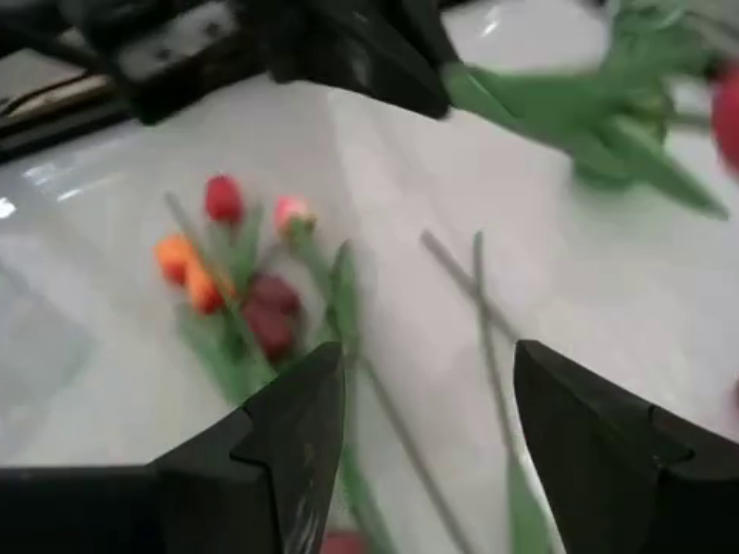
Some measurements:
(1) Give the lateral move that would center the gripper on the green leaf at pixel column 248, row 233.
Solution: left 5.2 inches
(2) Looking at this photo, what's the depth of the green leaf at pixel column 248, row 233?
Solution: ~17.2 inches
